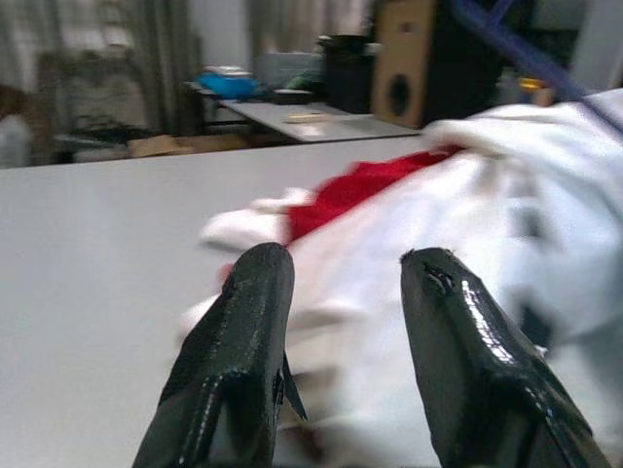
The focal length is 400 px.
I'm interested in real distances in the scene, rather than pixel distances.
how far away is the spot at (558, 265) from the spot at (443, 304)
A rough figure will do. That's roughly 154 mm.
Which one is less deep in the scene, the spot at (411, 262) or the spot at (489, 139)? The spot at (411, 262) is nearer.
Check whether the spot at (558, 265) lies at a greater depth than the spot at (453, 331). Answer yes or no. Yes
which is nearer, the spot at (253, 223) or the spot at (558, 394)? The spot at (558, 394) is closer to the camera.
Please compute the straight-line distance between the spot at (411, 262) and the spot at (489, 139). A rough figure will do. About 216 mm apart.
